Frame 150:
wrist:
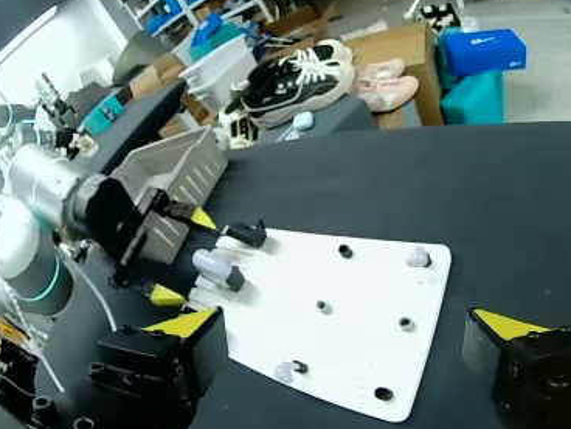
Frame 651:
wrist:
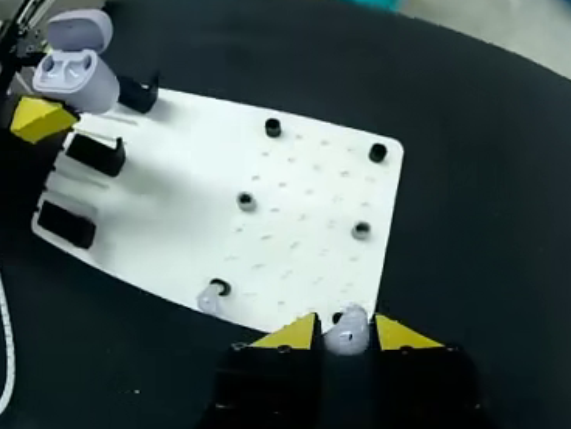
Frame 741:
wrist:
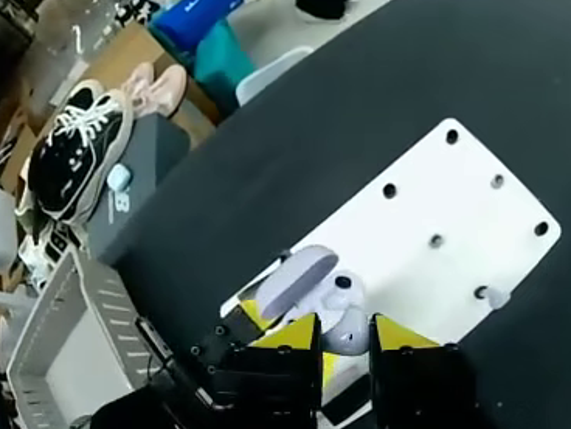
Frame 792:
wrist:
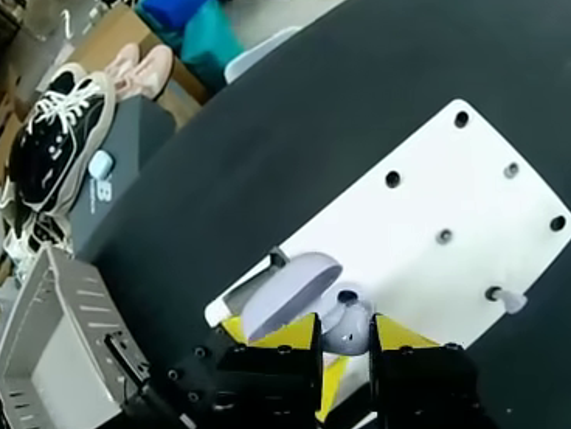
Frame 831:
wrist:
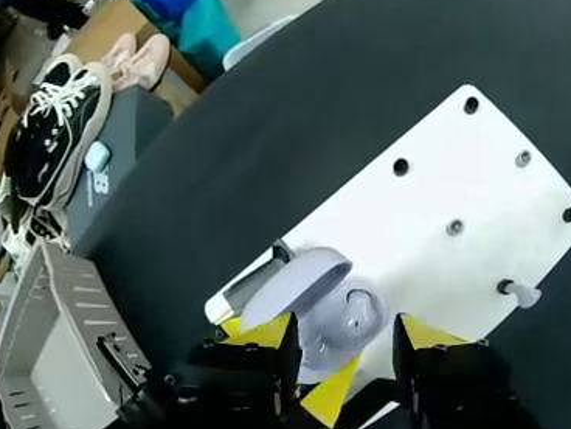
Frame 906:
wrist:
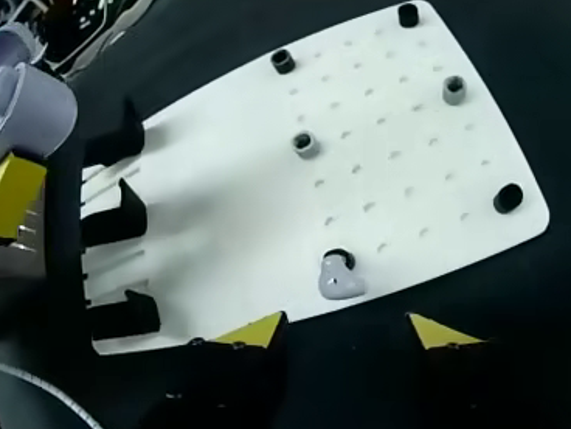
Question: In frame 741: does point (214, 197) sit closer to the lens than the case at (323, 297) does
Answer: no

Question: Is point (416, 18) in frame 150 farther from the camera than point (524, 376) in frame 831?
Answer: yes

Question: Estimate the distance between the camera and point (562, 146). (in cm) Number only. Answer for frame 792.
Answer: 21.0

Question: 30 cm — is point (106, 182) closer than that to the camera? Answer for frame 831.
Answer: no

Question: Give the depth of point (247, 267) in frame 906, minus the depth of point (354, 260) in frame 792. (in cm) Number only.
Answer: -8.3

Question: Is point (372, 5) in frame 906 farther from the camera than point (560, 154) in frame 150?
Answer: no

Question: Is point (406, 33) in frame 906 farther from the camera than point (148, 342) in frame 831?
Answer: no

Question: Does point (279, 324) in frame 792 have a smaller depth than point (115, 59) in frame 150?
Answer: yes

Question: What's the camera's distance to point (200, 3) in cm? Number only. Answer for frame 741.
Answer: 105.0

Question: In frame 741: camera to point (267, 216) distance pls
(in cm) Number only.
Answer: 32.9

